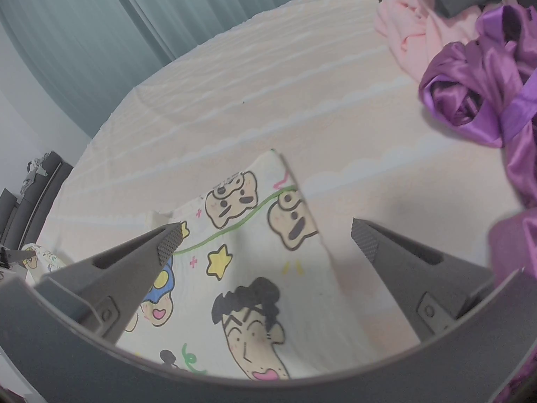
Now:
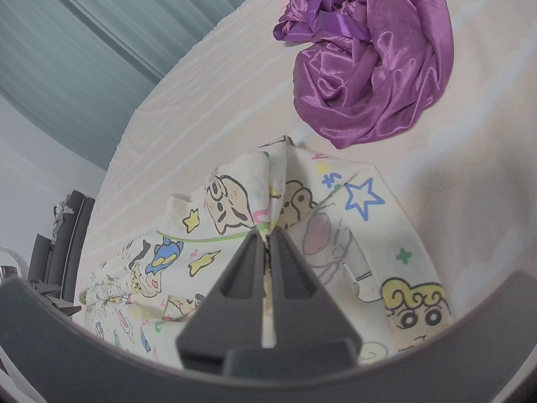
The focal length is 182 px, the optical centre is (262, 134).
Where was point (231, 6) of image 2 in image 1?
[272, 1]
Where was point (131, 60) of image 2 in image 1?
[143, 29]
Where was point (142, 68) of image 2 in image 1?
[154, 41]
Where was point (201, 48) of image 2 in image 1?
[227, 40]
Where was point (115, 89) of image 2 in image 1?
[119, 56]
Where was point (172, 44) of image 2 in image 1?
[194, 22]
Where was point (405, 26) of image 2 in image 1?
out of view
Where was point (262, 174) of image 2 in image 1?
moved
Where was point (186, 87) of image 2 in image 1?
[193, 96]
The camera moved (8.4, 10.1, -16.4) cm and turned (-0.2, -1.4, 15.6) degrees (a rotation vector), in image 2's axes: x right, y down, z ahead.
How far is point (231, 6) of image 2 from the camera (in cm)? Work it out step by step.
Match in image 1: (272, 1)
Lens distortion: too large to triangulate
Depth: about 114.3 cm
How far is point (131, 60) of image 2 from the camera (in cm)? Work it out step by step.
Match in image 1: (143, 29)
Lens distortion: too large to triangulate
Depth: about 121.5 cm
